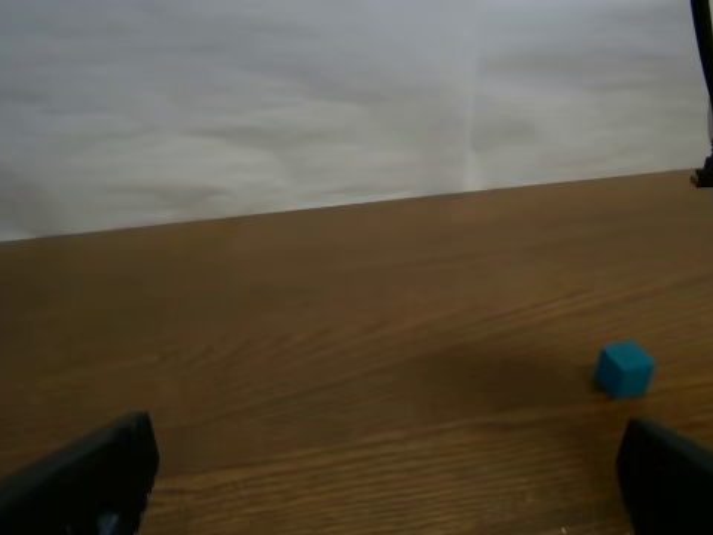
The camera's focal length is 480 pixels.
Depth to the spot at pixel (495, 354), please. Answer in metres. 0.374 m
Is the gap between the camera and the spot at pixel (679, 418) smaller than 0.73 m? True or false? True
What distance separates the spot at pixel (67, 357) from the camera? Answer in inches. 15.8 in
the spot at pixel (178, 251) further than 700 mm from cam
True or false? False
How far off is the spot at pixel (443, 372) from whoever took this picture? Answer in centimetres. 36.1 cm
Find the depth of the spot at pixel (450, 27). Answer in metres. 0.562 m
